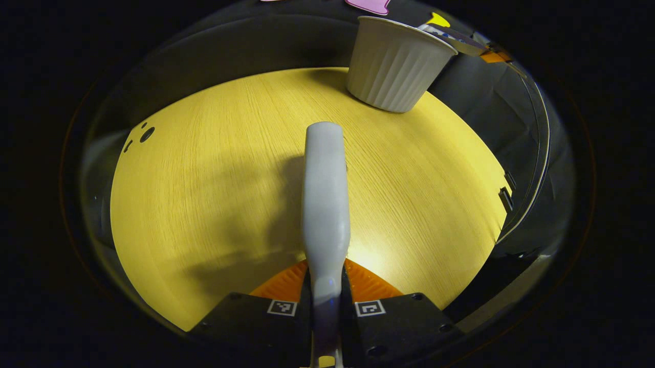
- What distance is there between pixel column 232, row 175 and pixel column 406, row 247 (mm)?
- 252mm
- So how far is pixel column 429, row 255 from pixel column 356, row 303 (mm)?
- 180mm
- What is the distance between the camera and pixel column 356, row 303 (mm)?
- 66mm
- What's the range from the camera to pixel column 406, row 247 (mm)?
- 184mm
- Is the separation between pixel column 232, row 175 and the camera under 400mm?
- yes
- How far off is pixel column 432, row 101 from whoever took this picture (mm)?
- 403mm
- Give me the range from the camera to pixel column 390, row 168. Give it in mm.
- 233mm
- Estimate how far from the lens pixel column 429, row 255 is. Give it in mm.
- 182mm
